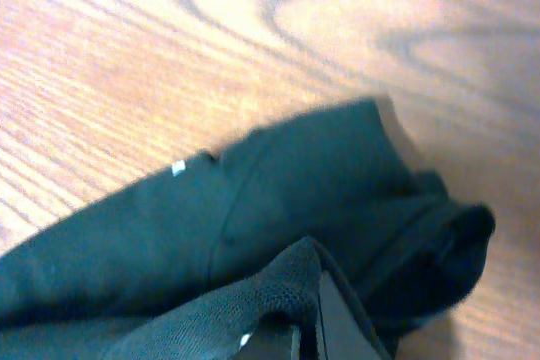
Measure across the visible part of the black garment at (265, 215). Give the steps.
Physical span ~ 27.8 cm
Endpoints: (77, 212), (492, 219)
Span in pixels = sqrt((492 - 77)**2 + (219 - 212)**2) = 415 px
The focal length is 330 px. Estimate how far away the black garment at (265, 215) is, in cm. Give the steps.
Distance = focal length * physical span / span in pixels = 330 * 27.8 / 415 = 22.1 cm
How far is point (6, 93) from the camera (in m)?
0.274
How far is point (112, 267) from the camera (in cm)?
22.0
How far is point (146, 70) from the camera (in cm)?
26.1
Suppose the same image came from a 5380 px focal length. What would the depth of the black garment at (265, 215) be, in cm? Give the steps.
Distance = focal length * physical span / span in pixels = 5380 * 27.8 / 415 = 360.4 cm
